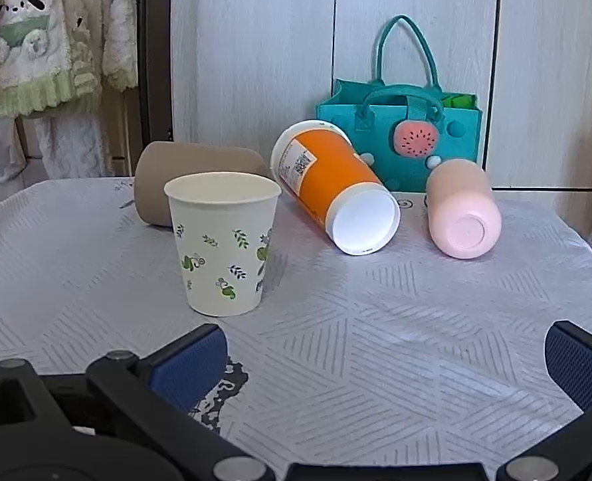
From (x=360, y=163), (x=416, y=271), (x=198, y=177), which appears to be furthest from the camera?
(x=360, y=163)

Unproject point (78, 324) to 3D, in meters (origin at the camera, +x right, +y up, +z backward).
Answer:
(-0.147, -0.056, -0.305)

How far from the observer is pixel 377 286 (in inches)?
13.71

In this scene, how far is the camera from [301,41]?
3.169ft

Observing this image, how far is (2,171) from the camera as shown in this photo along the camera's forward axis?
47.79 inches

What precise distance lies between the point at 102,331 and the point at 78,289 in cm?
6.2

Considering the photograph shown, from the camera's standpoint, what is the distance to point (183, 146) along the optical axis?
16.56 inches

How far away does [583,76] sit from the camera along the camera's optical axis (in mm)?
953

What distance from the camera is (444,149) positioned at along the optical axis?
2.736ft

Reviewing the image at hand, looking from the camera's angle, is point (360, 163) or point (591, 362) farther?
point (360, 163)

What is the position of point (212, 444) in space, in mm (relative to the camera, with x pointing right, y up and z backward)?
(-13, -29, -66)

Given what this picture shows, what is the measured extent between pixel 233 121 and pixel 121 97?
32.8 centimetres

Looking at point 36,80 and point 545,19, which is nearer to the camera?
point 36,80

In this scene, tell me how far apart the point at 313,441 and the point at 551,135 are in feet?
3.420

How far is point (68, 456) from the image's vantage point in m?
0.058

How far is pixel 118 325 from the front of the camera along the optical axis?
307 millimetres

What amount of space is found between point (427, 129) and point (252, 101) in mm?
398

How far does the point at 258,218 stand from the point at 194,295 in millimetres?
68

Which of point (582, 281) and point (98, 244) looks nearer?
point (582, 281)

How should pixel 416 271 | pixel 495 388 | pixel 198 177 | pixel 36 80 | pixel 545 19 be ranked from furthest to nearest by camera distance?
1. pixel 545 19
2. pixel 36 80
3. pixel 416 271
4. pixel 198 177
5. pixel 495 388

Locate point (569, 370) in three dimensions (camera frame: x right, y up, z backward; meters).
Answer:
(0.068, -0.034, -0.108)

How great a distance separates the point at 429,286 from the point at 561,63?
2.911 feet

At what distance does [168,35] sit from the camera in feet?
3.545
